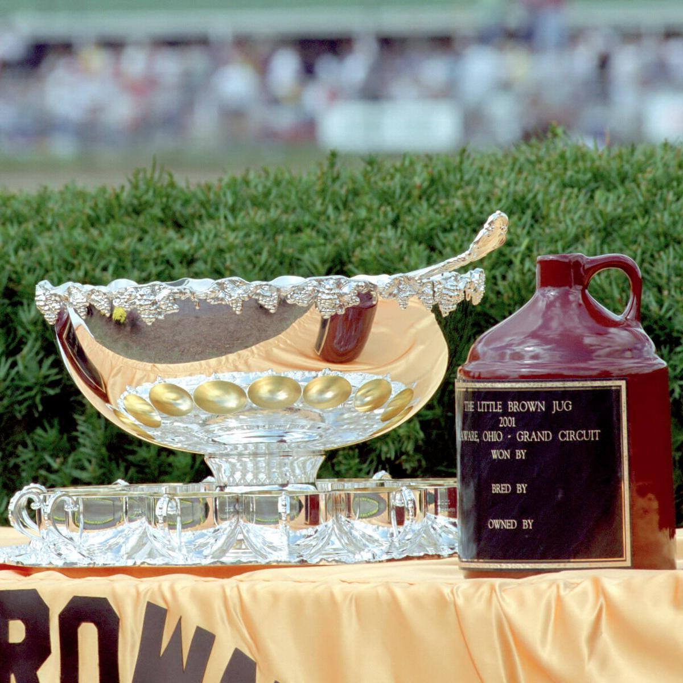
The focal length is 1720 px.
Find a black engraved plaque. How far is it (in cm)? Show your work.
Position in the image: (543, 473)
Opposite edges: (533, 380), (551, 567)
Span in the image = sqrt((551 - 533)^2 + (567 - 380)^2) = 188 px
Actual span ≈ 15.8 cm
Depth = focal length * actual span / span in the image = 1720 * 15.8 / 188 = 144.6 cm
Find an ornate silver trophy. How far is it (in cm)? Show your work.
Position in the image: (260, 372)
Opposite edges: (86, 396), (479, 297)
Span in the image = sqrt((479 - 86)^2 + (396 - 297)^2) = 405 px
Actual span ≈ 39.3 cm
Depth = focal length * actual span / span in the image = 1720 * 39.3 / 405 = 166.9 cm
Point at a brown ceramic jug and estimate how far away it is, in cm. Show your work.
Position in the image: (564, 434)
Opposite edges: (559, 568), (576, 254)
Span in the image = sqrt((576 - 559)^2 + (568 - 254)^2) = 314 px
Actual span ≈ 26.6 cm
Depth = focal length * actual span / span in the image = 1720 * 26.6 / 314 = 145.7 cm
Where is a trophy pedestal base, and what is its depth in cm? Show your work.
Position in the image: (266, 468)
Opposite edges: (211, 470), (319, 467)
Span in the image = sqrt((319 - 211)^2 + (470 - 467)^2) = 108 px
Actual span ≈ 11.0 cm
Depth = focal length * actual span / span in the image = 1720 * 11.0 / 108 = 175.2 cm
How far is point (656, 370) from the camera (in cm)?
146.7
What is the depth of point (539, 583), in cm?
140.0
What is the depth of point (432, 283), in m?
1.716
